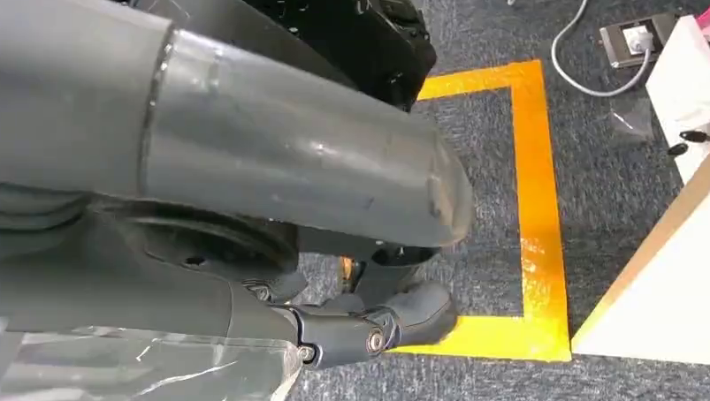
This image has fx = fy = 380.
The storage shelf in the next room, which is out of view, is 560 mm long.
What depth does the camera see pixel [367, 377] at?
I'd say 711 millimetres.
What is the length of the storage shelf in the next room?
560 mm
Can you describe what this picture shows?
A dark grey robotic hand is seen close up above a grey carpet marked with yellow-orange tape, with white panels and a cable off to the right.
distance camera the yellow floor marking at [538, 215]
I'd say 737 millimetres.
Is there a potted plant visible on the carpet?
No, there is no potted plant on the carpet.
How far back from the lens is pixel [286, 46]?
It's roughly 227 millimetres from the lens.
